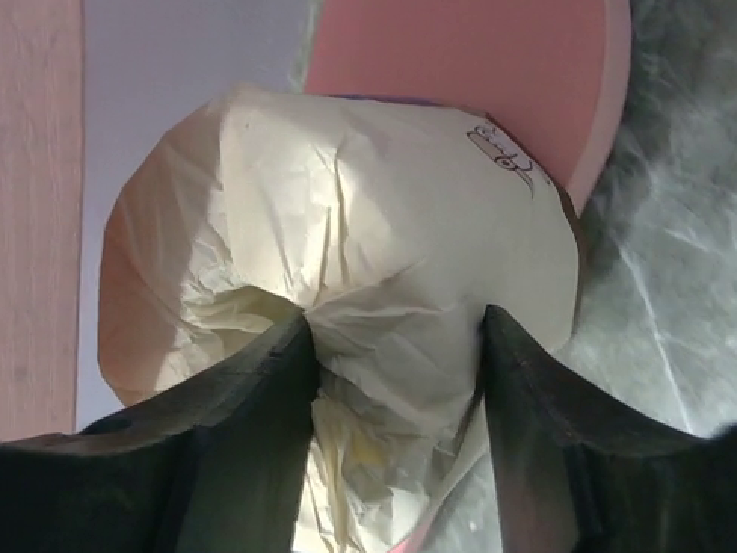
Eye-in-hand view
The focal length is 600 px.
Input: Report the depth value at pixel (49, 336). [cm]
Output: About 12.3 cm.
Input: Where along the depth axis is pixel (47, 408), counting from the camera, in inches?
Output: About 5.3 in.
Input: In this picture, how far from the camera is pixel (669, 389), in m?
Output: About 0.207 m.
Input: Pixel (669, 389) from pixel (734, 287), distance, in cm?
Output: About 4.5 cm.
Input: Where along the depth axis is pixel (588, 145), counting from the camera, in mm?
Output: About 194 mm.
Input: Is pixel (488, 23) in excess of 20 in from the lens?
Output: No.
